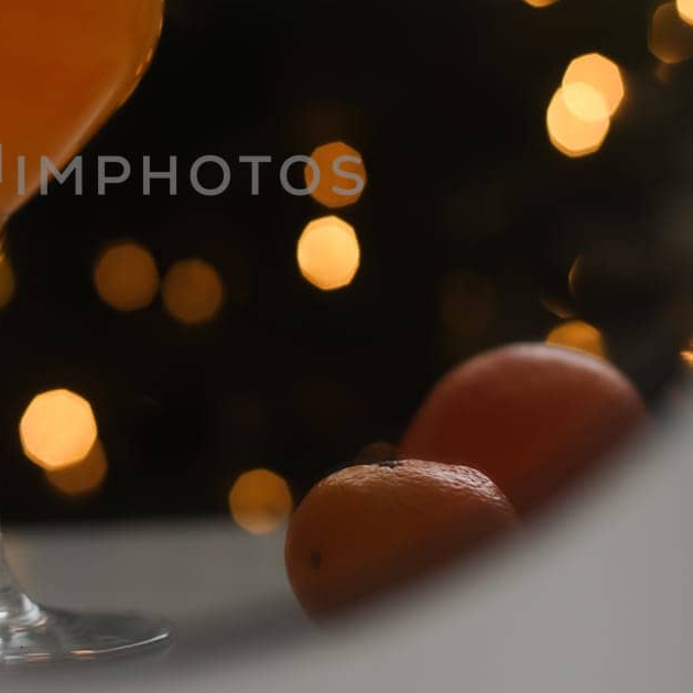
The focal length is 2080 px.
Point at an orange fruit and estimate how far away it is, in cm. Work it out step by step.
Pixel: (526, 419)
Opposite edges: (407, 431), (645, 407)
Apparent size = √((645 - 407)² + (431 - 407)²) = 239 px
Actual size ≈ 5.7 cm
Distance from the camera = focal length × actual size / apparent size = 2080 × 5.7 / 239 = 49.6 cm
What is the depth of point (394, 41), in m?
0.645
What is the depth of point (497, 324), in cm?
65.6
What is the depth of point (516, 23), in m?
0.650
